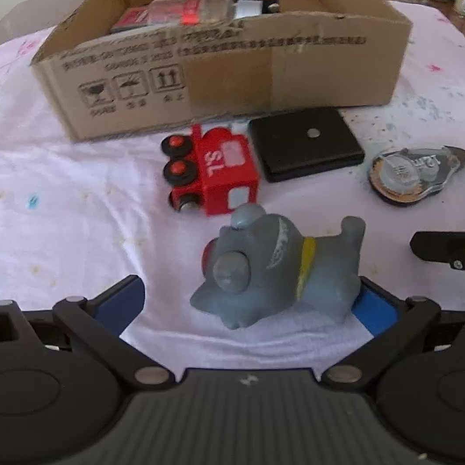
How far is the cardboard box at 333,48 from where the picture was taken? 18.5 centimeters
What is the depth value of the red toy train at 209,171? 16.7 centimeters
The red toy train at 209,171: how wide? 4.7 centimeters
